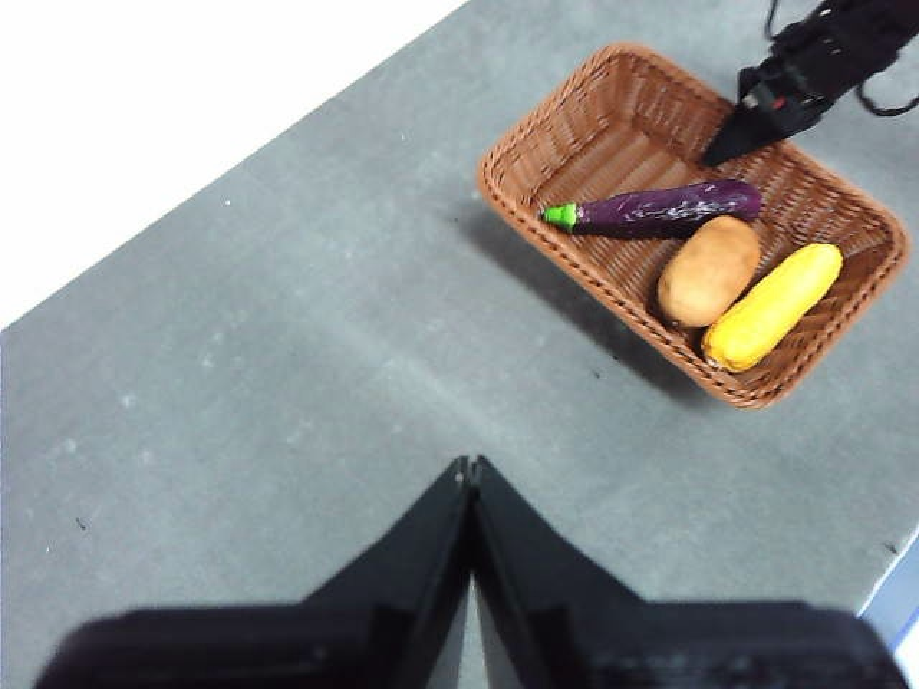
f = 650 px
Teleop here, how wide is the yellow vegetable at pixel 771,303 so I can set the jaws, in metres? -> 0.045 metres
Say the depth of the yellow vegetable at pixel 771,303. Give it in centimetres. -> 51.5 centimetres
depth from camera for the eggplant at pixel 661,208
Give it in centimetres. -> 57.2 centimetres
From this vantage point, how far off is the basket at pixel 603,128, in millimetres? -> 665 millimetres
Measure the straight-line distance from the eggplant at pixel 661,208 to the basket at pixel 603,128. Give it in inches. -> 5.6 inches
